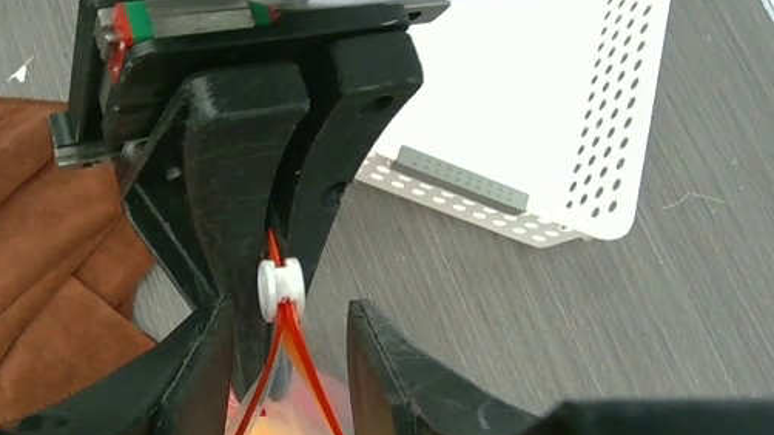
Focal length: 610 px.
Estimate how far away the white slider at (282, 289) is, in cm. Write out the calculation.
Actual size ~ 1.2 cm
Edges: (258, 291), (304, 288)
Apparent size = sqrt((304 - 258)**2 + (291 - 288)**2) = 46 px
Distance = focal length * actual size / apparent size = 610 * 1.2 / 46 = 15.9 cm
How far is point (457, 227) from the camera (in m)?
0.42
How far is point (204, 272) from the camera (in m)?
0.18
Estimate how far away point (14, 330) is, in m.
0.33
